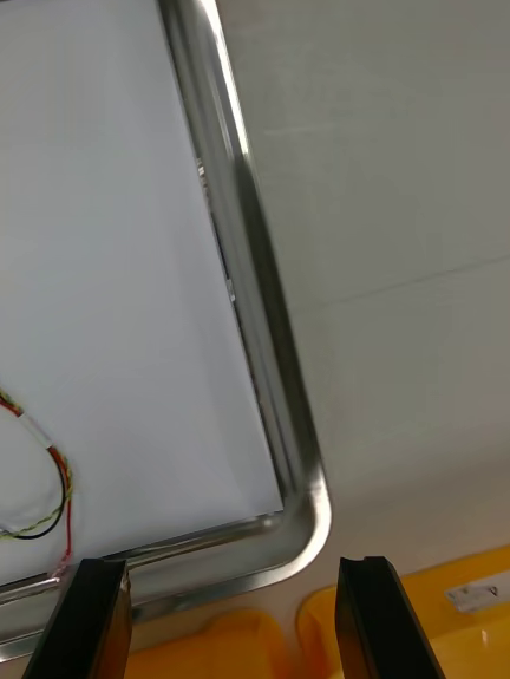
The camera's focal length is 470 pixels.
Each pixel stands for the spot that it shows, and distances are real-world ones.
Please estimate how far the spot at [133, 221] lies from the spot at [235, 129].
Answer:
Just about 71 mm.
Of the two, the spot at [376, 531] and the spot at [249, 97], which is closest to the camera?
Answer:
That's the spot at [249, 97].
What's the straight distance from the spot at [295, 214] over to the spot at [448, 1]?
Answer:
~139 mm
From the camera, how far is the spot at [381, 353]?
Answer:
It's roughly 278 mm from the lens.
The spot at [235, 129] is how far from the camera?
Answer:
Roughly 218 mm from the viewpoint.
Depth to the spot at [133, 221], please.
Answer:
It's about 245 mm away.
What's the straight distance from the spot at [376, 531] over to the spot at [381, 353]?
Answer:
Roughly 115 mm.
distance camera the spot at [295, 214]
Answer:
The depth is 259 mm.
